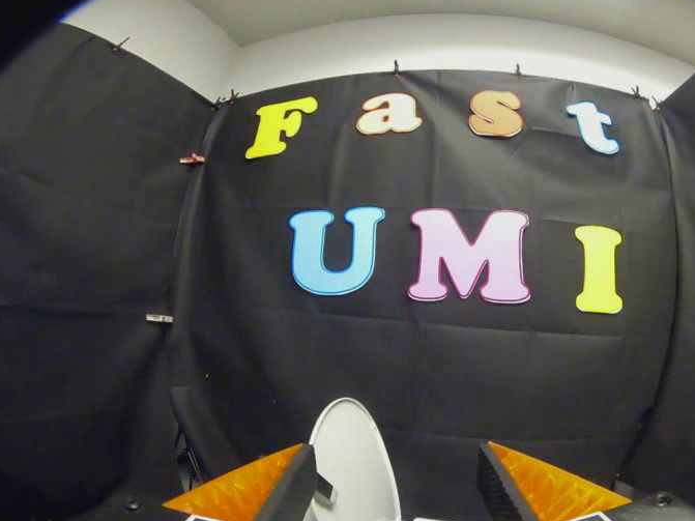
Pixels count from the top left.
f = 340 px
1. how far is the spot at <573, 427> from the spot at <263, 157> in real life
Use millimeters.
Approx. 1542 millimeters
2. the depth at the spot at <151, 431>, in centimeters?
Approx. 93.2 centimeters
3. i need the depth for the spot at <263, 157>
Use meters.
Approx. 1.266 meters
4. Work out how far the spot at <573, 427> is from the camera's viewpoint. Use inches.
Approx. 29.3 inches
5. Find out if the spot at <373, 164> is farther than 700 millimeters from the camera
Yep
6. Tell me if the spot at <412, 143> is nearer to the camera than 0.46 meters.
Nope
